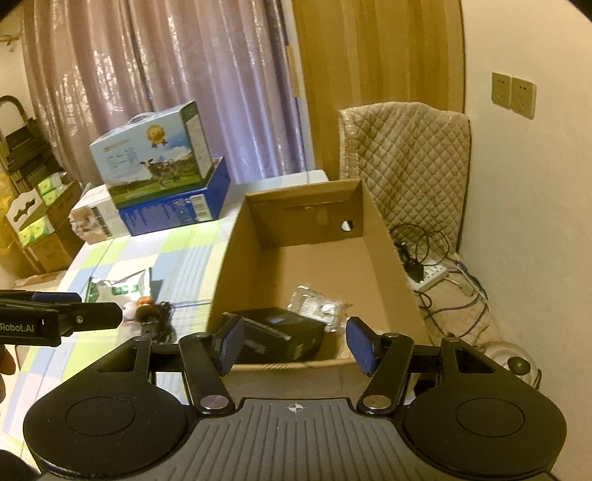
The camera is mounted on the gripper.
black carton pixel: 274,335
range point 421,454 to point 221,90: 64.8 inches.
